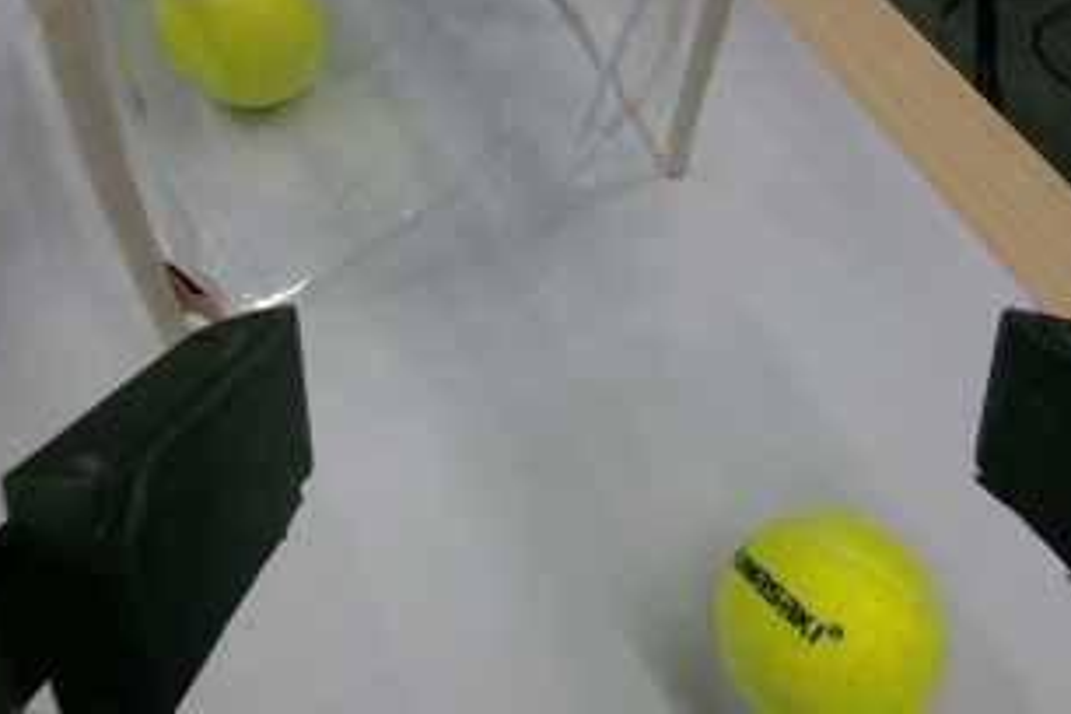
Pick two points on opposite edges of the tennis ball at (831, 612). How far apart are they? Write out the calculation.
True size ≈ 6.2 cm
Endpoints: (715, 612), (936, 612)
Size in the image = 936 − 715 = 221 px
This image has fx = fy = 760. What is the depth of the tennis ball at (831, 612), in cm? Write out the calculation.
Distance = focal length × true size ÷ size in the image = 760 × 6.2 ÷ 221 = 21.3 cm
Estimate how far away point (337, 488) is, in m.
0.269
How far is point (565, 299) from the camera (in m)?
0.318
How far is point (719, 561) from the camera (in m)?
0.271
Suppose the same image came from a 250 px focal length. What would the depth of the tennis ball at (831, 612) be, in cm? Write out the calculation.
Distance = focal length × true size ÷ size in the image = 250 × 6.2 ÷ 221 = 7.0 cm
